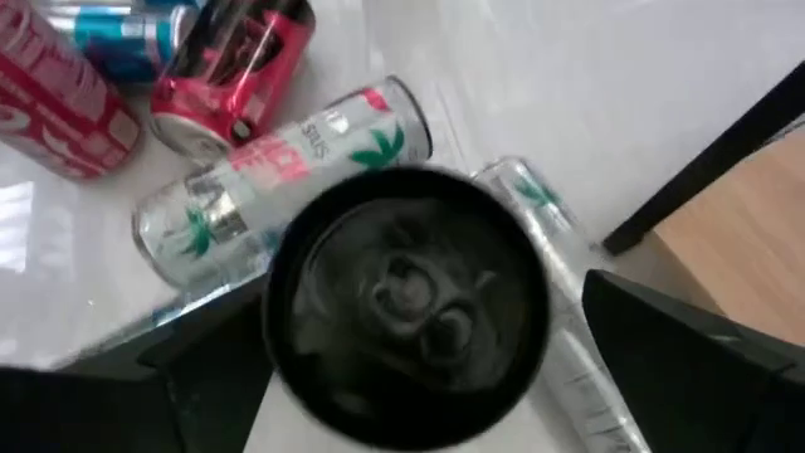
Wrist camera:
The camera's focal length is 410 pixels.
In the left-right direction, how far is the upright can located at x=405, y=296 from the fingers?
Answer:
left by 9mm
